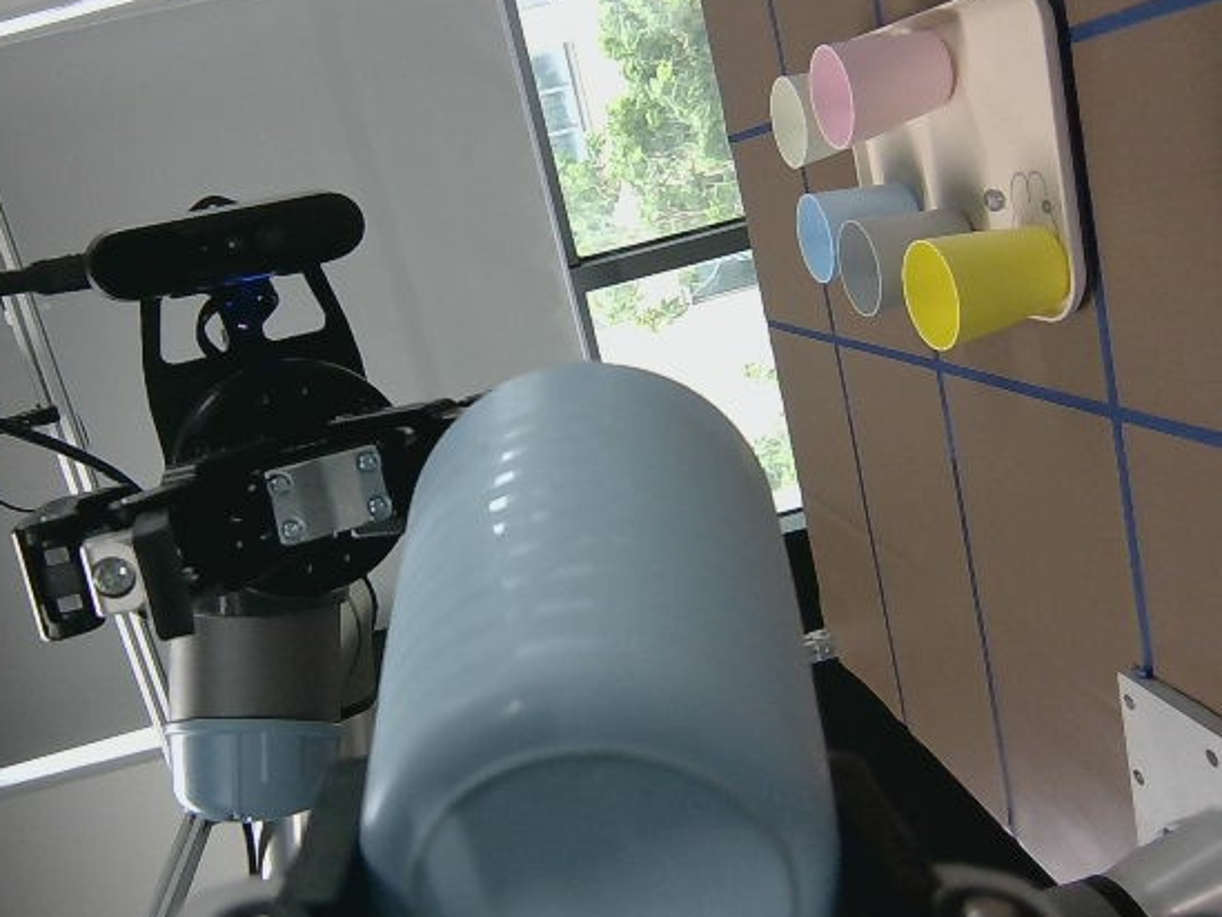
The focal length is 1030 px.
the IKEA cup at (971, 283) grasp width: 6.5 cm
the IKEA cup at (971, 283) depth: 65.6 cm
